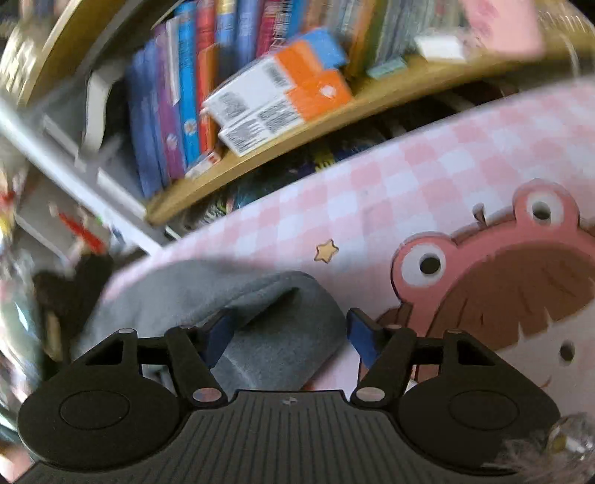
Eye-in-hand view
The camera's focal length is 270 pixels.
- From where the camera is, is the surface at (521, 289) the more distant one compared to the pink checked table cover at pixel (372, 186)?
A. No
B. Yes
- A.
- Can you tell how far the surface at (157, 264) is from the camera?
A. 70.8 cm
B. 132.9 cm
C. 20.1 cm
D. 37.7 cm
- D.
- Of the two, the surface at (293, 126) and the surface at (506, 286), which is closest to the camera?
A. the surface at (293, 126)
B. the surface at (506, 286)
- B.
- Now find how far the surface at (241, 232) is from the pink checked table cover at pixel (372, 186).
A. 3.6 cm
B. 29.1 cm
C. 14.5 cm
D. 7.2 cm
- C.
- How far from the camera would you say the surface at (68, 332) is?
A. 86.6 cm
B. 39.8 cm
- B.
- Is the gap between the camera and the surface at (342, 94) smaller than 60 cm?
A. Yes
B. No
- A.
